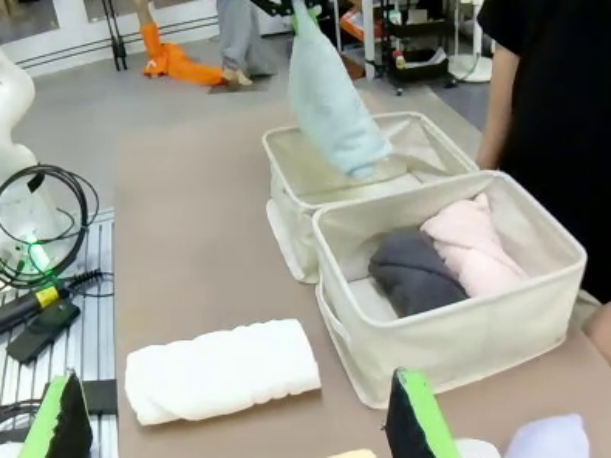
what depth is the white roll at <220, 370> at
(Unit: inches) 23.6 in
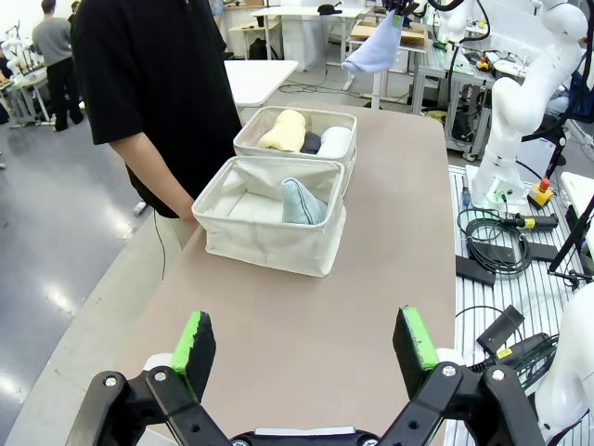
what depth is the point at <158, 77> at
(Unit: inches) 25.8 in
